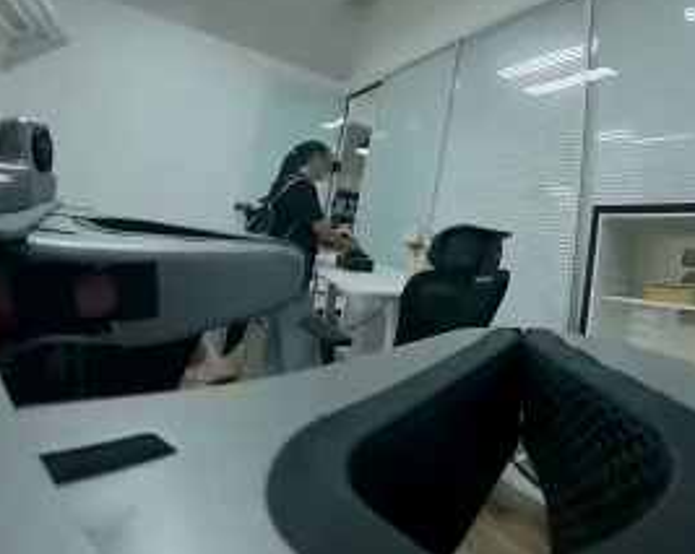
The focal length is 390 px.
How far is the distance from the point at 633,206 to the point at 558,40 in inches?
45.89

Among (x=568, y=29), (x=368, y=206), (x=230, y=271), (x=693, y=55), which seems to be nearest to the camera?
(x=230, y=271)

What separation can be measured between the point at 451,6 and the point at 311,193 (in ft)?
5.07

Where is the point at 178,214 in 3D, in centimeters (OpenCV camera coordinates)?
(-148.9, -47.4, 364.6)

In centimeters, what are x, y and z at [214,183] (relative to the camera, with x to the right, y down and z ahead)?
(-120.4, -76.9, 367.4)

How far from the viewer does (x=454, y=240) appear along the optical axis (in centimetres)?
120.5

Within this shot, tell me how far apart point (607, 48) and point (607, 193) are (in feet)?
2.04

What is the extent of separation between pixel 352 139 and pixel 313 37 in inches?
43.26

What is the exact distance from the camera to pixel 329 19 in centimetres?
354.9

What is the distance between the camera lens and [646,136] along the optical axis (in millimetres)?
1025

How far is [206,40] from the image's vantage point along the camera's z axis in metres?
3.34

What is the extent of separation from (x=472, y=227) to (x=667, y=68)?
0.92 meters

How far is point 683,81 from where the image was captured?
0.86 meters

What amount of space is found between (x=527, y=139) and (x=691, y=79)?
813mm

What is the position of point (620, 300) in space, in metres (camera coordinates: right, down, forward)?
(0.647, 0.098, 0.835)

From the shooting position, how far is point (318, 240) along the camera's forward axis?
222.3 cm

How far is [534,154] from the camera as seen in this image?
154.2 cm

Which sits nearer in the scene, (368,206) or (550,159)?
(550,159)

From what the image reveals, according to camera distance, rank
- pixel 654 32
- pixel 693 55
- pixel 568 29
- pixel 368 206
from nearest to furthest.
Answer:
pixel 693 55
pixel 654 32
pixel 568 29
pixel 368 206

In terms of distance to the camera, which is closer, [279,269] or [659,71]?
[279,269]

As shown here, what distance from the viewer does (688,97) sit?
852 mm

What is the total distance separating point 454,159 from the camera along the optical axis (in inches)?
83.34

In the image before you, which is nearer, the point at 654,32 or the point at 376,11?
the point at 654,32
